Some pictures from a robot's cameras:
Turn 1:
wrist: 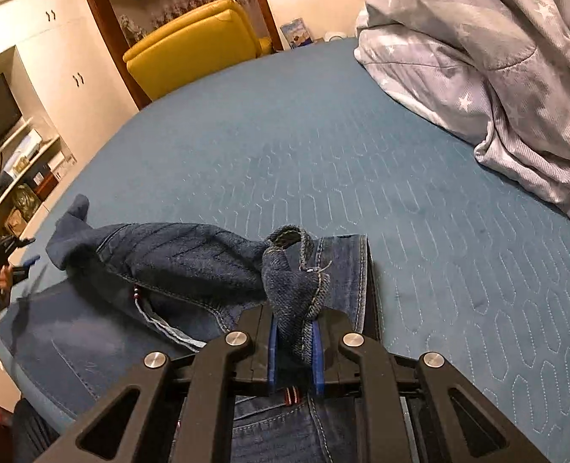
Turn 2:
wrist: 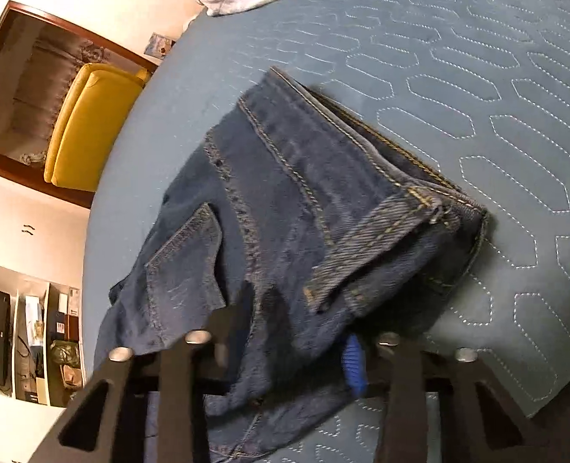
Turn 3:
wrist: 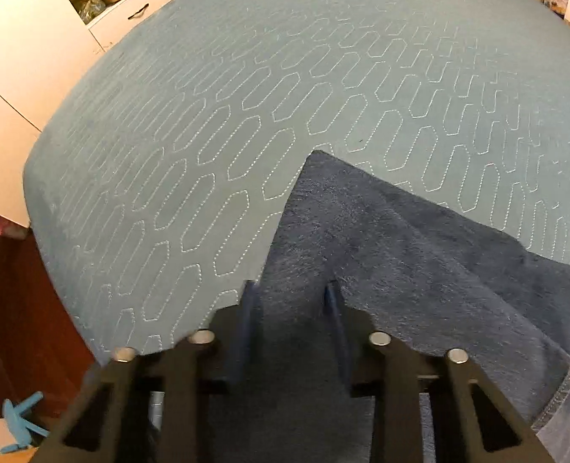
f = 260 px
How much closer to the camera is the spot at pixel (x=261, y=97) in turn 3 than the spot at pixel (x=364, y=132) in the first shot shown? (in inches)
7.0
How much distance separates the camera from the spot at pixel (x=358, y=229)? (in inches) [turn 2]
3.6
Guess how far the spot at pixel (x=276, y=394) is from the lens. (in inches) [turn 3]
5.5
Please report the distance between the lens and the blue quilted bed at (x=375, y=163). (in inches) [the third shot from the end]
13.5
